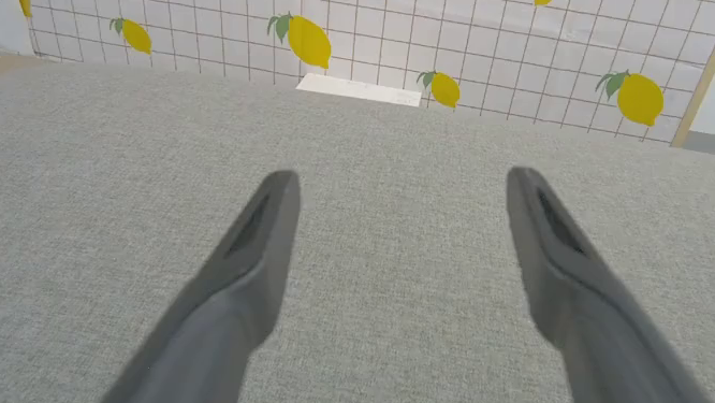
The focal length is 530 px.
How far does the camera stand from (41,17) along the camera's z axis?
0.93 metres

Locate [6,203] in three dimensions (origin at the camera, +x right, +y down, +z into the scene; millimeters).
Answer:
(-183, 1, 283)

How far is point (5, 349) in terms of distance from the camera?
216 millimetres

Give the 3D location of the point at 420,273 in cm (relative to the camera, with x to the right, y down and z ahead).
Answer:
(3.0, 3.4, 25.8)

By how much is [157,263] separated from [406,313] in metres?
0.12

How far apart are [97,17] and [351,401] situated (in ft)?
3.01

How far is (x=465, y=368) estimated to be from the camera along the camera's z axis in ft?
0.72

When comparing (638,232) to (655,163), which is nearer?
(638,232)

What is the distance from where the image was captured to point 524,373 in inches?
8.65

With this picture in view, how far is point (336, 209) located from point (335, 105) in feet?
0.47

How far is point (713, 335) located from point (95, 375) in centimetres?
26.5

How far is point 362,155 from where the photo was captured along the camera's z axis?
341mm

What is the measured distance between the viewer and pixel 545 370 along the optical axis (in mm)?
222

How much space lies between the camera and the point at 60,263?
0.825 feet

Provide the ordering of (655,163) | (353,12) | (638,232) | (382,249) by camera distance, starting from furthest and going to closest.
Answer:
(353,12), (655,163), (638,232), (382,249)

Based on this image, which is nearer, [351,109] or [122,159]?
[122,159]

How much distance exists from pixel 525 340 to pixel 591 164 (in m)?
0.18

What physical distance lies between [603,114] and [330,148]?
25.14 inches

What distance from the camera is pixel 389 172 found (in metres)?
0.33

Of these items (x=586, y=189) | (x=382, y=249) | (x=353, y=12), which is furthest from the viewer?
(x=353, y=12)

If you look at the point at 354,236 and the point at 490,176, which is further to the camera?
the point at 490,176

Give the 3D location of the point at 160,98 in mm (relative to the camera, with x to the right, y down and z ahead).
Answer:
(-144, -76, 390)

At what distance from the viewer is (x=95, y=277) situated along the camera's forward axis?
0.808 ft
